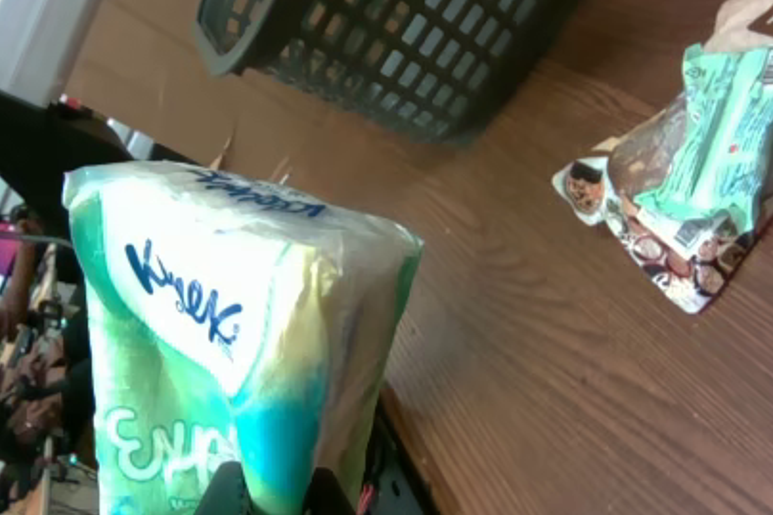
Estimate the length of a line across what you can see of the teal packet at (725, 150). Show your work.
Actual size ≈ 11.3 cm
Edges: (701, 221), (760, 49)
Apparent size = √((760 - 701)² + (221 - 49)²) = 182 px
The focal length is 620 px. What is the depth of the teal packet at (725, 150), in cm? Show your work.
Distance from the camera = focal length × actual size / apparent size = 620 × 11.3 / 182 = 38.5 cm
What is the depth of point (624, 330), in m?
0.445
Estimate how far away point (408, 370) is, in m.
0.623
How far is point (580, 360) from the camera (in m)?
0.466
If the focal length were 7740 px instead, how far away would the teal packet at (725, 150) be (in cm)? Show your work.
Distance from the camera = focal length × actual size / apparent size = 7740 × 11.3 / 182 = 480.6 cm
